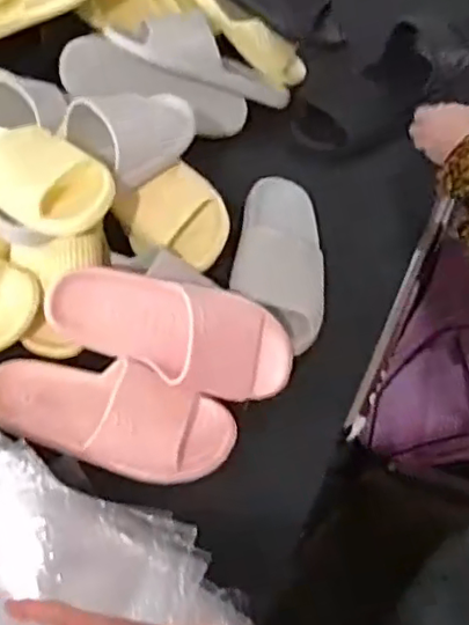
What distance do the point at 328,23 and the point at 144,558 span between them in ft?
2.673

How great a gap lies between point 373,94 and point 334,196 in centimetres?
15.8

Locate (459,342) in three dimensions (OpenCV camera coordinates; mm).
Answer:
(334, 46, 1084)

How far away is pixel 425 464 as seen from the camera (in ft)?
3.445

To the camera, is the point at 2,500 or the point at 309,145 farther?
the point at 309,145

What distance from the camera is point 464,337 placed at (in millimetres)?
1080

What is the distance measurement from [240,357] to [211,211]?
6.99 inches

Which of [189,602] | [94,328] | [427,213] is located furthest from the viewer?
[427,213]

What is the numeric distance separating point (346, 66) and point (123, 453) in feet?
2.232

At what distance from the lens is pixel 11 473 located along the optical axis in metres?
0.584

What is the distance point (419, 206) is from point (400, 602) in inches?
21.27

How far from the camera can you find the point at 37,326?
0.748 m

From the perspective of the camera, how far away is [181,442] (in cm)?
70.1

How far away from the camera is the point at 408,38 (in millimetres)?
1076

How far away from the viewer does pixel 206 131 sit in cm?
100.4

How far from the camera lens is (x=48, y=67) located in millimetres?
1049

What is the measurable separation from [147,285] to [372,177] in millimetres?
418

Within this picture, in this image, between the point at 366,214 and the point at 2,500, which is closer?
the point at 2,500

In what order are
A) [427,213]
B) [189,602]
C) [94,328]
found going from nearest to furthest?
[189,602]
[94,328]
[427,213]

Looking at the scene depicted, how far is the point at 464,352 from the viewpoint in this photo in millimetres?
1074

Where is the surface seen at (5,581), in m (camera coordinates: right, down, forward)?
(-0.189, 0.222, 0.556)

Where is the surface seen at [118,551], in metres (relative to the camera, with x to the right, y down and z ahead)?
(-0.099, 0.204, 0.583)
